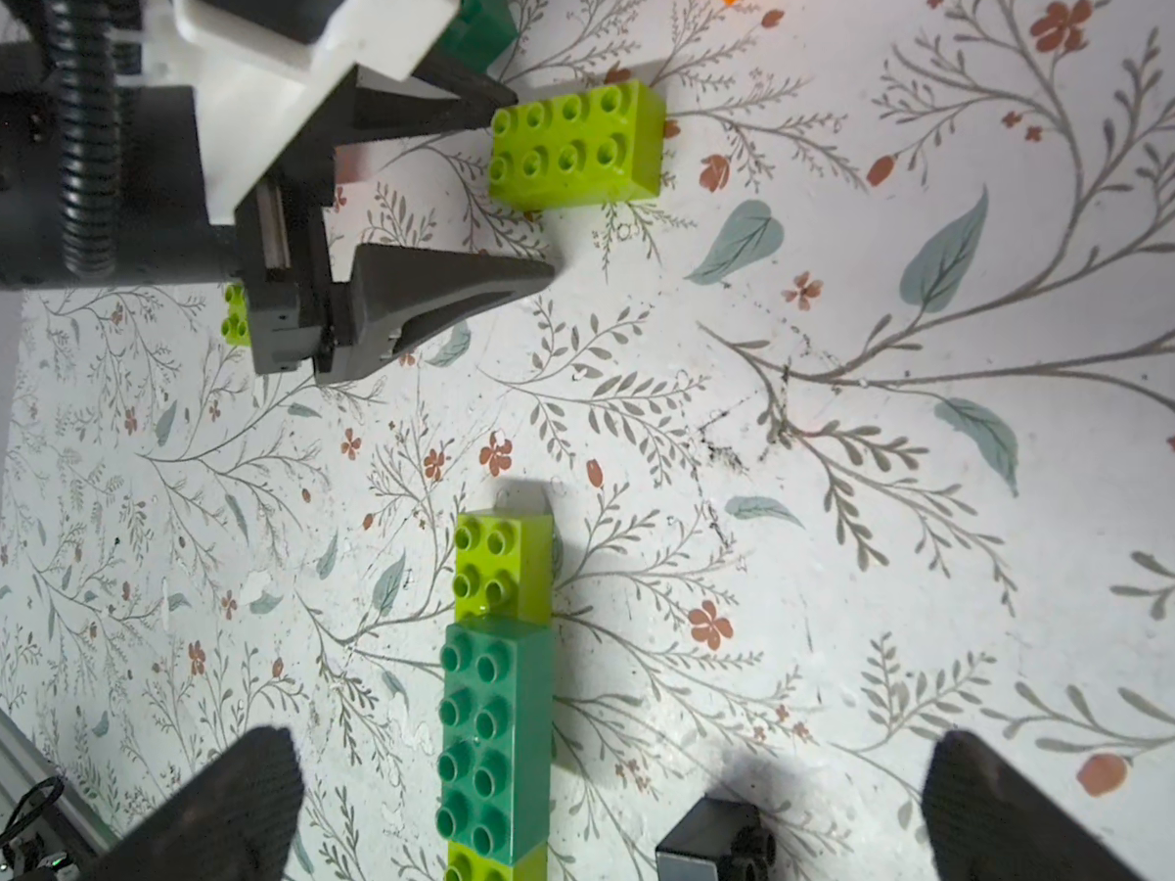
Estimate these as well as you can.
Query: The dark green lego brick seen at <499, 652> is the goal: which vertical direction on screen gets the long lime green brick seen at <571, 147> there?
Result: down
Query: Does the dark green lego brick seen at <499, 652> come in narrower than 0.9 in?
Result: No.
